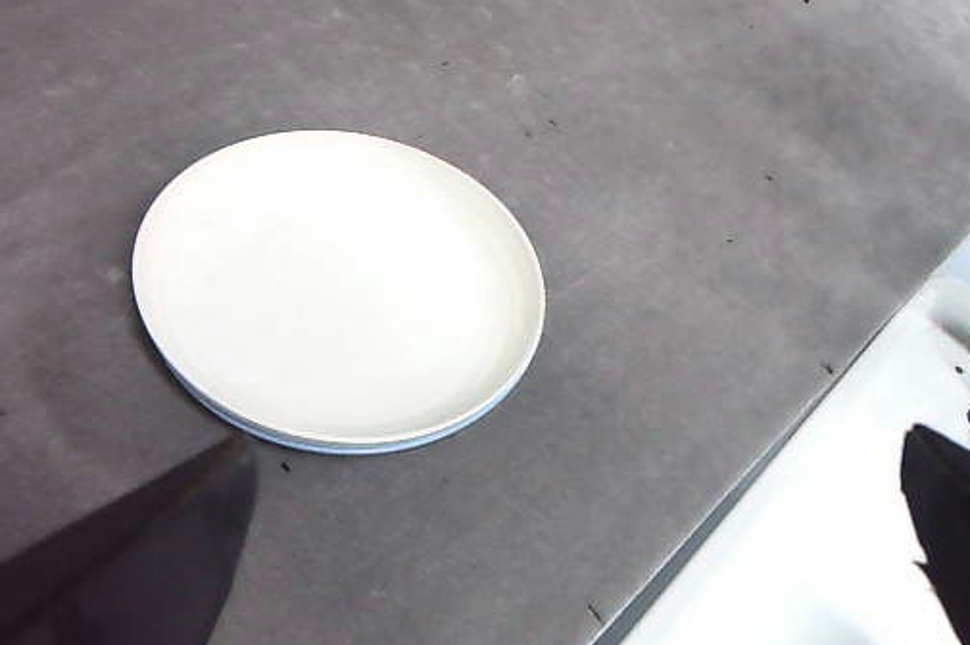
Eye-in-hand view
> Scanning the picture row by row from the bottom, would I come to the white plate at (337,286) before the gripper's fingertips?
No.
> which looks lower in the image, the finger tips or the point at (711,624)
The point at (711,624).
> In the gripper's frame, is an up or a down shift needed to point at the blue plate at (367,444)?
Down.
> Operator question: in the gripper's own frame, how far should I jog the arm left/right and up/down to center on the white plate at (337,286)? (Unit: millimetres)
Left 135 mm / down 118 mm.
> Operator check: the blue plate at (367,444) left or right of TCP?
Left.
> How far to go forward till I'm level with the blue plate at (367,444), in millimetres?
248 mm.
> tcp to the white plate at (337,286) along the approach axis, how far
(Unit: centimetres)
33.4 cm.
